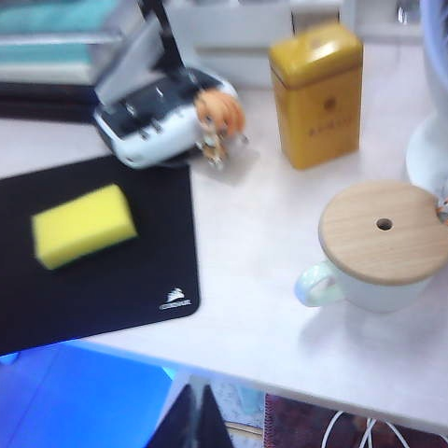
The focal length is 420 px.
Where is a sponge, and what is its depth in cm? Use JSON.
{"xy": [94, 221], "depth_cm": 46.8}
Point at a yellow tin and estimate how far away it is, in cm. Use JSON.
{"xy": [316, 65], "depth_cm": 41.1}
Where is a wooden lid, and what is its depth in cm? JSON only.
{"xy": [383, 233], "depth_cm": 33.8}
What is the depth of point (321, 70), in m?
0.41
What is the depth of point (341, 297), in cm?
38.3
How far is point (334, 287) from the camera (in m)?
0.37
